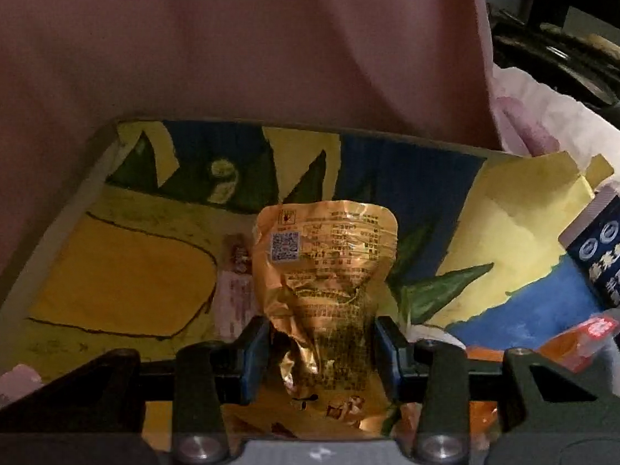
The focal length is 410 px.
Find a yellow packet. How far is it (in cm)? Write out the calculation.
Pixel: (323, 259)
Opposite edges: (324, 201), (324, 390)
Apparent size = 390 - 201 = 189 px
Physical size ≈ 7.1 cm
Depth = focal length × physical size / apparent size = 410 × 7.1 / 189 = 15.4 cm
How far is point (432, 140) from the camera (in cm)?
27.8
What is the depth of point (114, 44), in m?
0.23
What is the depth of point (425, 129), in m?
0.28
